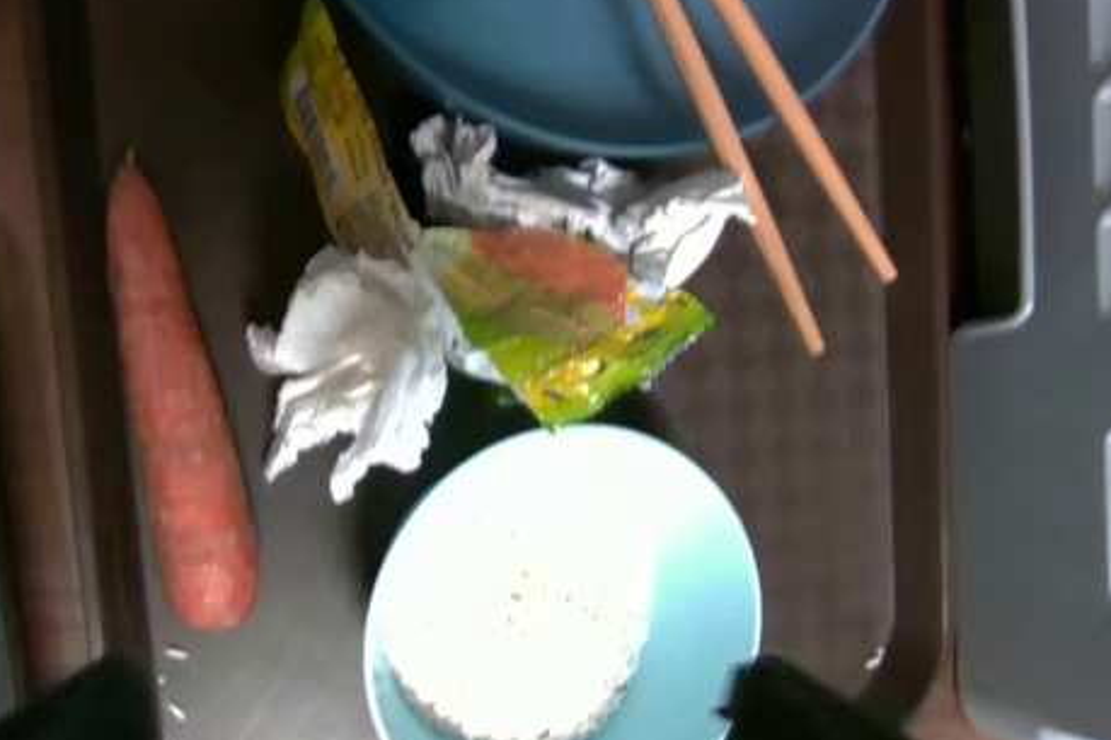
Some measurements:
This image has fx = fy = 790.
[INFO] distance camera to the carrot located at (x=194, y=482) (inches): 8.2
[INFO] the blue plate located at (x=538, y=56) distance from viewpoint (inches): 10.0
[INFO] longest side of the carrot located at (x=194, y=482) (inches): 5.0
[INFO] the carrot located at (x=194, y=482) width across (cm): 2.3
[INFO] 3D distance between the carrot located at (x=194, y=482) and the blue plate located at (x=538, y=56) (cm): 17.2
